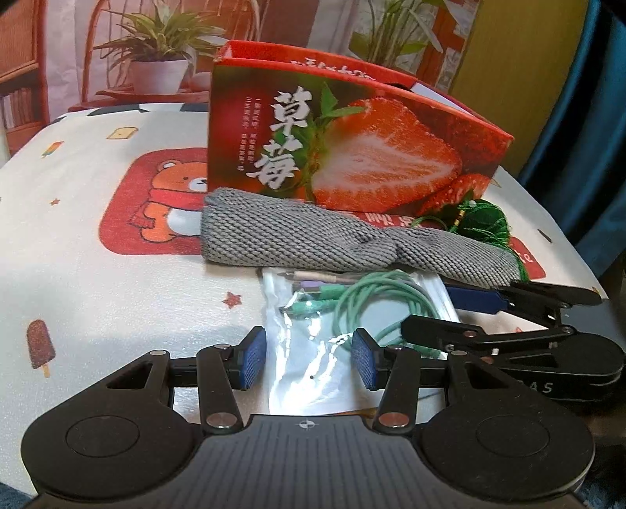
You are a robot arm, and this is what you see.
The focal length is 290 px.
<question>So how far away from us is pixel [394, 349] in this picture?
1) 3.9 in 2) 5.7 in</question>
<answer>1</answer>
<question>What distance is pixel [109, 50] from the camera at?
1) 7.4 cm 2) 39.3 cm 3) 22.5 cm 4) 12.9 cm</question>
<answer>2</answer>
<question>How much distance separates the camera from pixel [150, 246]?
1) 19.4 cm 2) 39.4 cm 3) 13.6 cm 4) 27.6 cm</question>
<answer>1</answer>
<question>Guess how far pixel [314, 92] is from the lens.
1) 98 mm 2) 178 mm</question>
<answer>2</answer>
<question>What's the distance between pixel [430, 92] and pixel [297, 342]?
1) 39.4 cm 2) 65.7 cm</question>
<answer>1</answer>
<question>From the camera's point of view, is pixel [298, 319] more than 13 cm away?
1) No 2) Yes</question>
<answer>2</answer>
